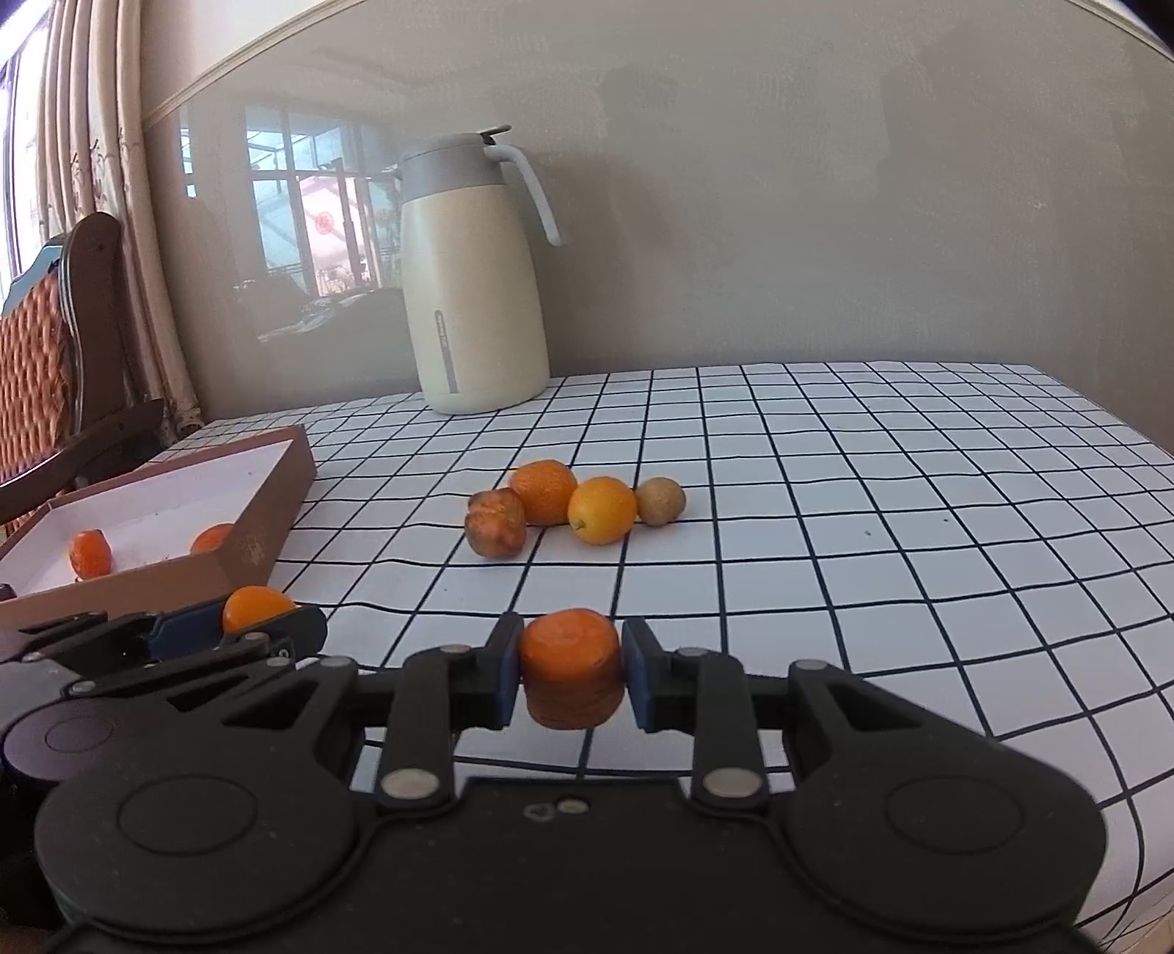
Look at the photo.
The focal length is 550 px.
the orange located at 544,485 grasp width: 3.2cm.
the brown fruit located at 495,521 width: 3.1cm.
